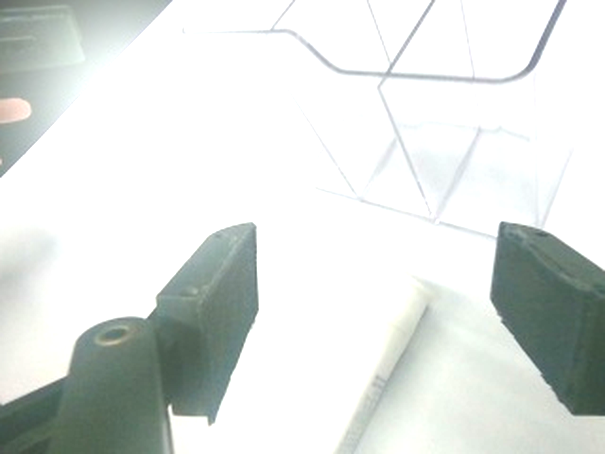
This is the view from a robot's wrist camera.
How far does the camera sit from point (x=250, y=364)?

0.19 m

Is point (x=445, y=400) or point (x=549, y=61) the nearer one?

point (x=549, y=61)

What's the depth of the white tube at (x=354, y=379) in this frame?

0.15 m

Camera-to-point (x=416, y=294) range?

0.16 m

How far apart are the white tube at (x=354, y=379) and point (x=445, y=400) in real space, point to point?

0.03 m

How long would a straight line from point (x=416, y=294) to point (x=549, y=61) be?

0.09 m

